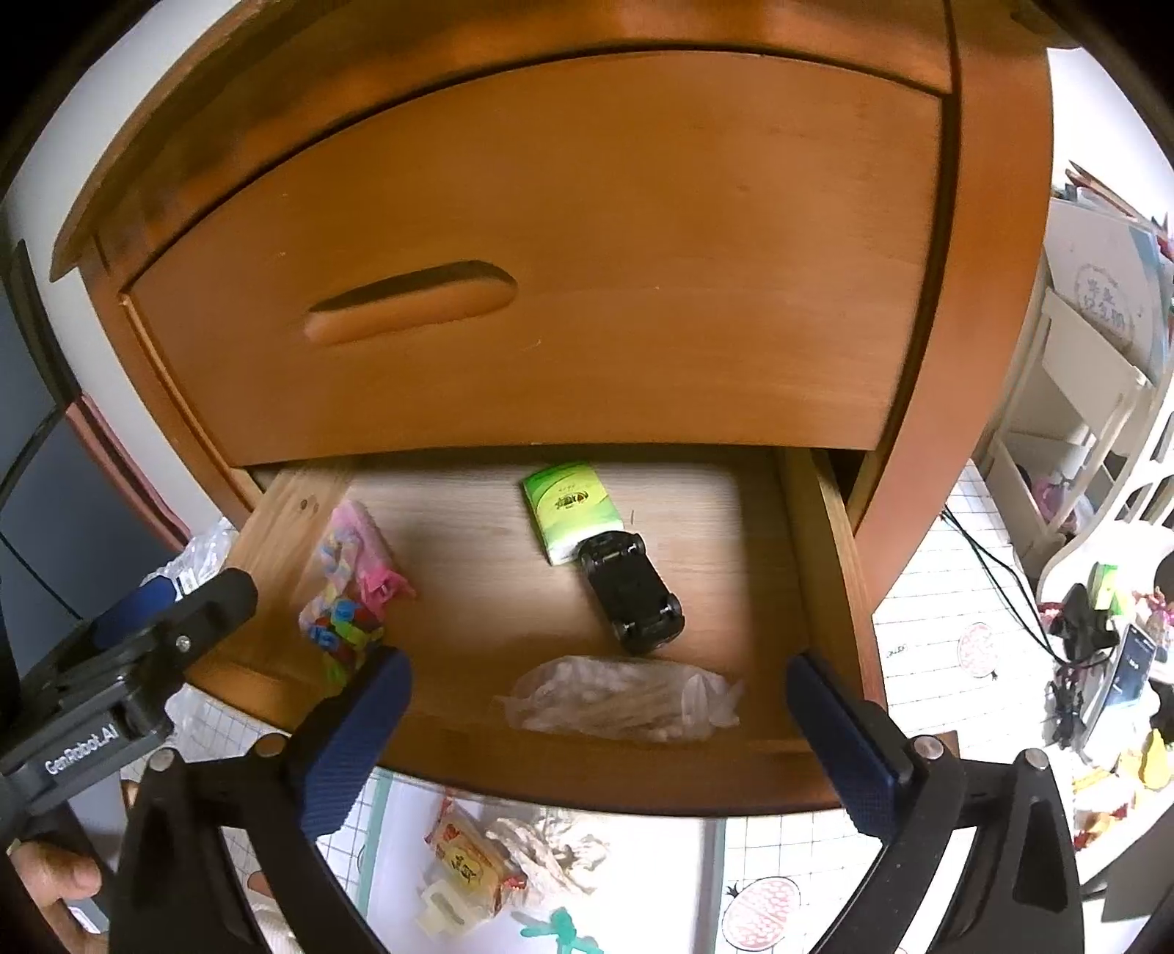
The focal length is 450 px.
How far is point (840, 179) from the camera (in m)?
0.088
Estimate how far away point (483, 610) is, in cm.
25.5
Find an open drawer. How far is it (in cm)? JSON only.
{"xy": [830, 558], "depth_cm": 18.7}
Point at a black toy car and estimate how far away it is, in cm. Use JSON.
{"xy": [632, 591], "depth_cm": 22.3}
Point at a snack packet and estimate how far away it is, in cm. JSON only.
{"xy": [467, 856], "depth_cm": 26.3}
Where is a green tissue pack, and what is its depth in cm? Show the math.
Pixel: (569, 506)
Endpoints: (534, 528), (605, 488)
Size in the image = √((605 - 534)² + (528 - 488)²) = 81 px
Real size ≈ 5.0 cm
Depth = focal length · real size / size in the image = 450 · 5.0 / 81 = 27.8 cm
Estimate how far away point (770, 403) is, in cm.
15.7
